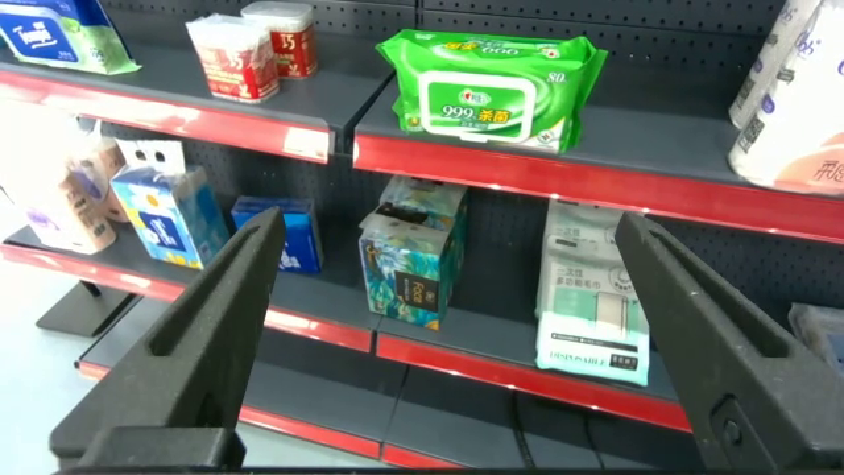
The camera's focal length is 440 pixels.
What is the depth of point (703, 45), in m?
0.61
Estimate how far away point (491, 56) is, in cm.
41.4
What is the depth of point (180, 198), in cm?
73.9
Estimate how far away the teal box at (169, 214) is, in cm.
78.7
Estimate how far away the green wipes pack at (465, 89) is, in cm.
43.5
